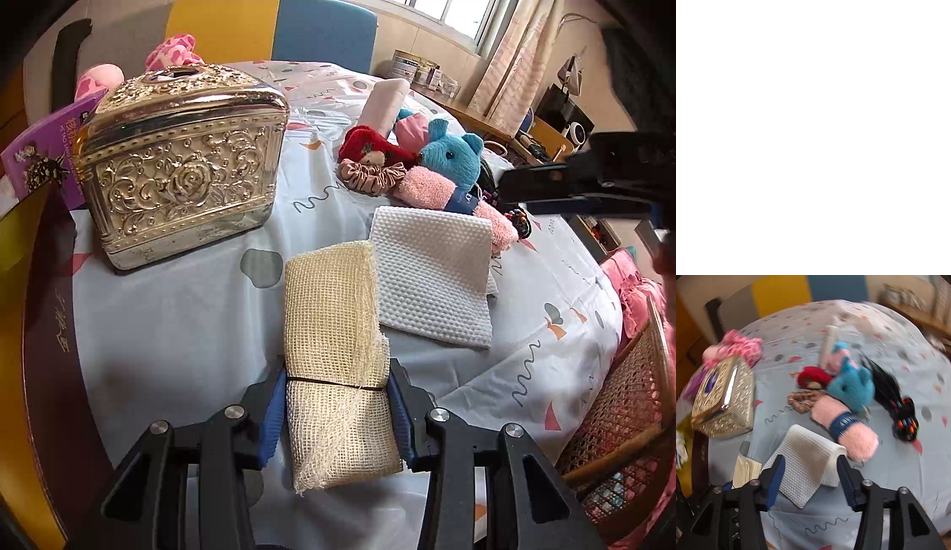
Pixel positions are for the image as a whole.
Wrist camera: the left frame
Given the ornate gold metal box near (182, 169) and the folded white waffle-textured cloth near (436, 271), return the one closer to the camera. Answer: Closer: the ornate gold metal box
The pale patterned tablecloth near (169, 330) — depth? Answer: Close to 11.8cm.
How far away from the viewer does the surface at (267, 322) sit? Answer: It's 13.5cm away.
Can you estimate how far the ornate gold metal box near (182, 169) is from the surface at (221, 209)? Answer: It comes to 3.8cm.
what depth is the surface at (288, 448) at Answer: 10.0cm.
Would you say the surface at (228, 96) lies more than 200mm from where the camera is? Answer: no
